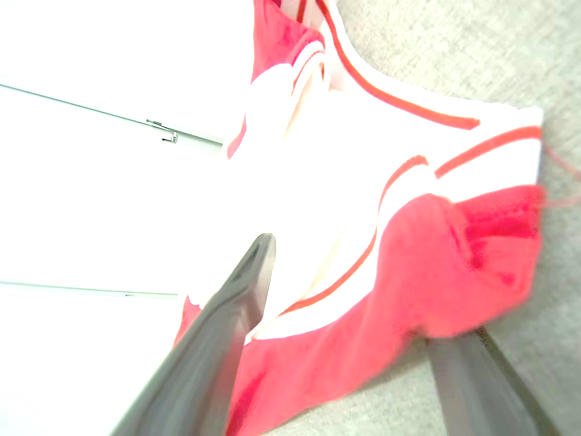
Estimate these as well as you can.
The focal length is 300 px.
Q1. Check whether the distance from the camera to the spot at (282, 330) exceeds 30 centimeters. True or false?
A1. false

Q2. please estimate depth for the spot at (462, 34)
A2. roughly 8 centimeters

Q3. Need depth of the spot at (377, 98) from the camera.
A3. roughly 11 centimeters

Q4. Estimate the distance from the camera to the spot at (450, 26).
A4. roughly 8 centimeters

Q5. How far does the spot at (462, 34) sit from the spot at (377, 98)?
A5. roughly 3 centimeters

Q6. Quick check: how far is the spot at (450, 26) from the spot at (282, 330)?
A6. roughly 13 centimeters

